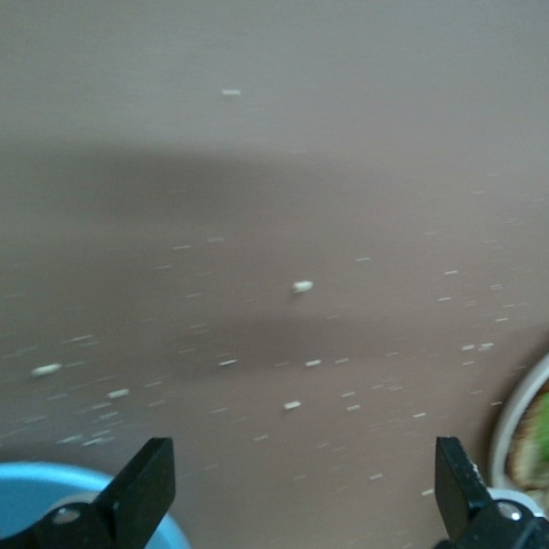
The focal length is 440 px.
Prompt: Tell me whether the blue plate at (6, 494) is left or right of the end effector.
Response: Left.

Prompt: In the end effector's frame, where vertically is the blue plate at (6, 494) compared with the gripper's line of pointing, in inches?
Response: Down 2.1 inches.

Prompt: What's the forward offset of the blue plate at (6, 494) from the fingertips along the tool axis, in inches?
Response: 2.2 inches.

